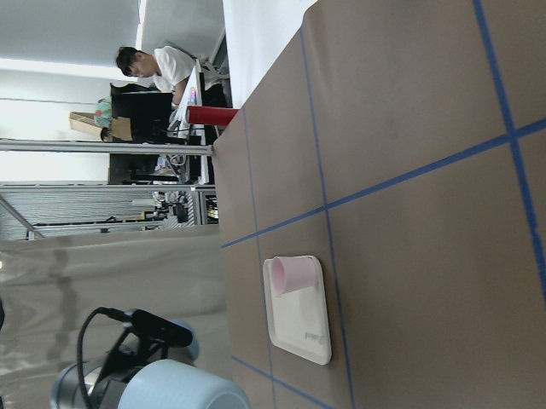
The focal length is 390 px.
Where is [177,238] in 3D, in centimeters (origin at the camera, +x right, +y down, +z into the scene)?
(-48.7, 17.7, 200.0)

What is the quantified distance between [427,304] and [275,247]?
0.524m

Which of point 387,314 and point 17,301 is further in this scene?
point 17,301

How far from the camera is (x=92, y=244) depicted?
1850 mm

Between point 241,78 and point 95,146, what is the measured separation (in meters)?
0.594

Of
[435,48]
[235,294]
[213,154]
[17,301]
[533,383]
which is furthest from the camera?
[17,301]

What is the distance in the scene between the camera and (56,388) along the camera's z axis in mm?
460

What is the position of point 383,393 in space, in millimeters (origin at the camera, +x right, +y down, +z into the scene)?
(177, 307, 636)

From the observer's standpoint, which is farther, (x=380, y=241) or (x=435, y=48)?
(x=380, y=241)

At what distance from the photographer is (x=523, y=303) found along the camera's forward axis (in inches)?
16.32

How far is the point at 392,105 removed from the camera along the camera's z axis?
593mm

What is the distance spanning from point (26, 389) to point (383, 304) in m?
1.701

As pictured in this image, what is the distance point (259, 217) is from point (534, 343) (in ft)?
2.570

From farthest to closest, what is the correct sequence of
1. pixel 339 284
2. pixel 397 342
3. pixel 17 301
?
pixel 17 301 > pixel 339 284 > pixel 397 342

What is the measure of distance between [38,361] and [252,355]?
1067 millimetres

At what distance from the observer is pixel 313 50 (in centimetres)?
80.1

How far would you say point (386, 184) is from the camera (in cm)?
61.2

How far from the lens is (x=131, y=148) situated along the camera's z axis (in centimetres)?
142.5

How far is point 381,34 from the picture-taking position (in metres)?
0.609

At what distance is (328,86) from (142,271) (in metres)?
1.479

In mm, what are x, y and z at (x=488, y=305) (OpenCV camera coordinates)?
(247, 118, 454)

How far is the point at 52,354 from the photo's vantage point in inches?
67.09

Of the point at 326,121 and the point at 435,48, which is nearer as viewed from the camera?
the point at 435,48
